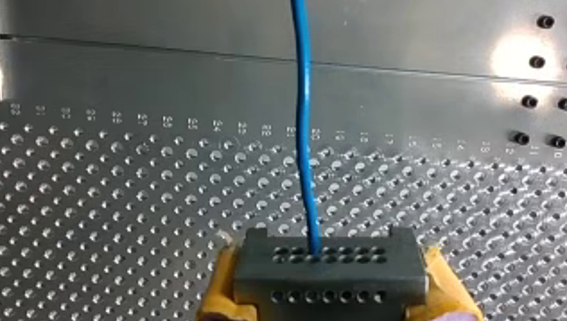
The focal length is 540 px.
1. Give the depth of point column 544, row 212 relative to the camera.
44.5 centimetres
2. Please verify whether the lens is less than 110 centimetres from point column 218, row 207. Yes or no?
Yes
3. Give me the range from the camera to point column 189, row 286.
48.6 centimetres
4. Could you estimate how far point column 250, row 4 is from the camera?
41.9 centimetres
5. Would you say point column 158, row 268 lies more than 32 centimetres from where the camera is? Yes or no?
Yes
